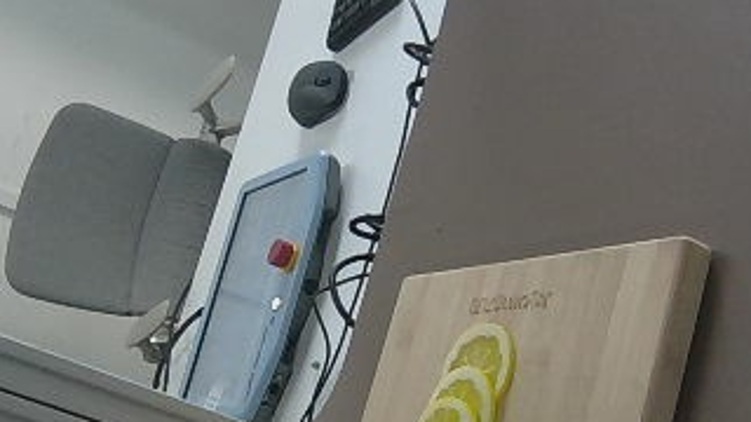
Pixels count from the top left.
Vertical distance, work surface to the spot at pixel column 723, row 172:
0.0 cm
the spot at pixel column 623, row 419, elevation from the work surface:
1.6 cm
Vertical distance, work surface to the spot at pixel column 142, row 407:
13.4 cm
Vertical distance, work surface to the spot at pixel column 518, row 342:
1.6 cm
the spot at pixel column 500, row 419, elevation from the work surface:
1.5 cm
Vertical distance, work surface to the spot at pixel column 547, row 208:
0.0 cm
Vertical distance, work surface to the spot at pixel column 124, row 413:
14.3 cm
